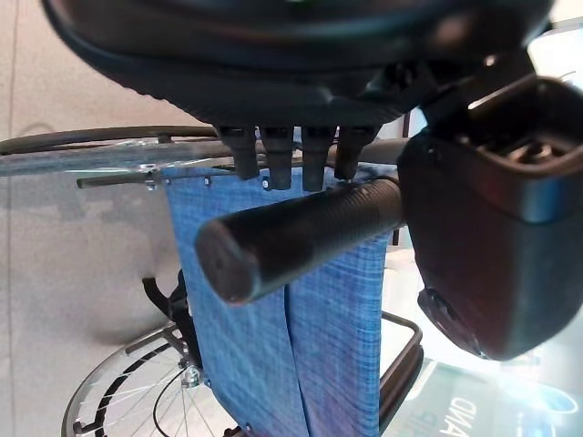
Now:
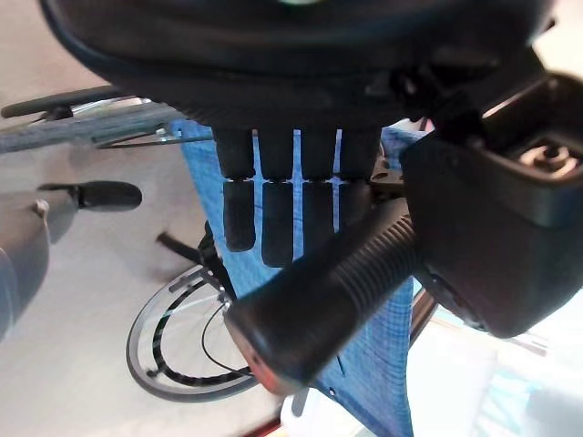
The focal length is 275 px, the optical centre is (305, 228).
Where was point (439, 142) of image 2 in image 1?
on the gripper
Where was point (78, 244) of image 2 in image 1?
[35, 294]
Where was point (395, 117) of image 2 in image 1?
on the gripper
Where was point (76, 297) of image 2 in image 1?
[20, 355]
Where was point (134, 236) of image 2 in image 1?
[98, 288]
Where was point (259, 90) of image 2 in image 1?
on the gripper
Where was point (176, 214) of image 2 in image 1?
[147, 267]
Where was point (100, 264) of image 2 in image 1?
[55, 318]
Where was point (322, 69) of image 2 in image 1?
on the gripper
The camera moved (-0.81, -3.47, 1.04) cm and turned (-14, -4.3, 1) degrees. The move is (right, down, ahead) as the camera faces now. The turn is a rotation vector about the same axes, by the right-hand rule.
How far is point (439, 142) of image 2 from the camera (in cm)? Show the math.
Same point in image 1: it moves with the camera, so can't triangulate
Depth ≈ 6.1 cm
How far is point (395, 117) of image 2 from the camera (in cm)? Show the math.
Same point in image 1: it moves with the camera, so can't triangulate
Depth ≈ 6.9 cm
